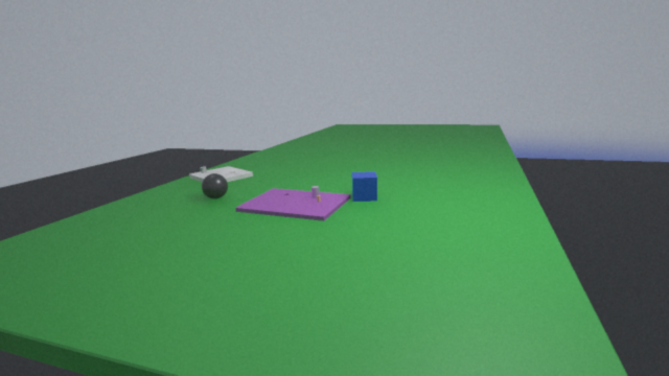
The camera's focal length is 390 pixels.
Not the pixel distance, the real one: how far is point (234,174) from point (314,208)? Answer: about 14.7 inches
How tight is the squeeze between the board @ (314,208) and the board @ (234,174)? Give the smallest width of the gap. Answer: about 6.9 inches
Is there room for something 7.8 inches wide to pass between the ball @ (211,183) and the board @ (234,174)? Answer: no
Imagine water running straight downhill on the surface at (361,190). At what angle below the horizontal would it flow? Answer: about 90°
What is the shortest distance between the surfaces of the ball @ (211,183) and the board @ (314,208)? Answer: about 2.9 inches
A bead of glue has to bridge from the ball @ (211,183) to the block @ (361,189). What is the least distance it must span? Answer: about 10.8 inches
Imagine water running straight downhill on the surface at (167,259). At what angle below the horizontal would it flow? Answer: about 0°
